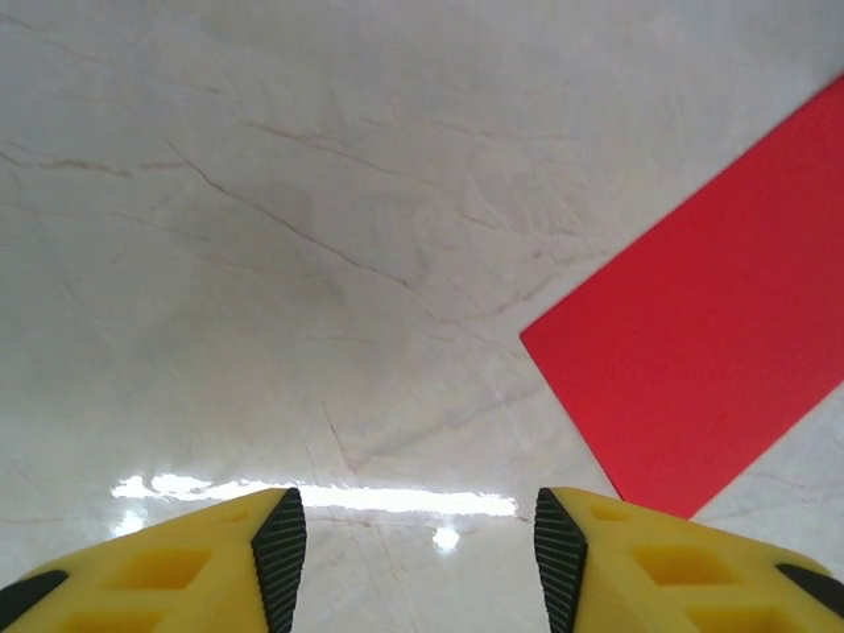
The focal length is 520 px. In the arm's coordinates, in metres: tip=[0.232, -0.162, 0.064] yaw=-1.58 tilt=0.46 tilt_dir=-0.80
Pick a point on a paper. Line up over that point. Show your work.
Paper: pixel (714, 344)
Where the gripper would land: (356, 426)
Error right in the picture ~ 0.120 m
Error up in the picture ~ 0.014 m
Picture right, in the arm's axes = (cos(yaw), sin(yaw)) = (cos(-1.58), sin(-1.58)) = (-0.009, -1.000)
Picture up, in the arm's axes = (-sin(yaw), cos(yaw)) = (1.000, -0.009)
Move = error right * picture right + error up * picture up = 0.120 * (-0.009, -1.000) + 0.014 * (1.000, -0.009) = (0.013, -0.120) m
Target = tip + move = (0.232, -0.162) + (0.013, -0.120) = (0.245, -0.282) m
Length of the move = sqrt(0.013**2 + (-0.120)**2) = 0.121 m
Already lined up (within 0.02 m)? 0.121 >= 0.02, so no
